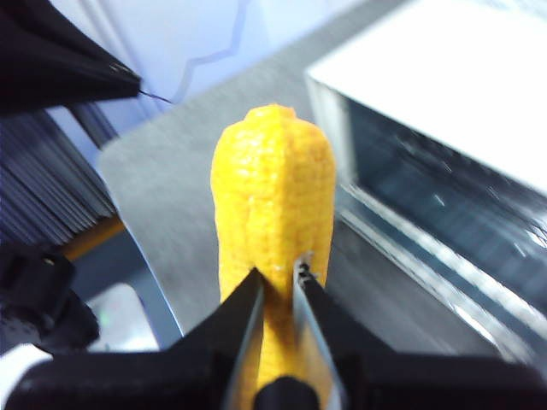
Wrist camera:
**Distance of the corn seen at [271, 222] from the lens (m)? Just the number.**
0.120

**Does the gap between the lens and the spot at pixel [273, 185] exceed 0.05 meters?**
yes

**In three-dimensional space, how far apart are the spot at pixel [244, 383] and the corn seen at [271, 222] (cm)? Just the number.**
4.6

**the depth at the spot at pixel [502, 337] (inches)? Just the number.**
14.9

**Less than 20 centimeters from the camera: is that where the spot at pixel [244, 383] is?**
yes

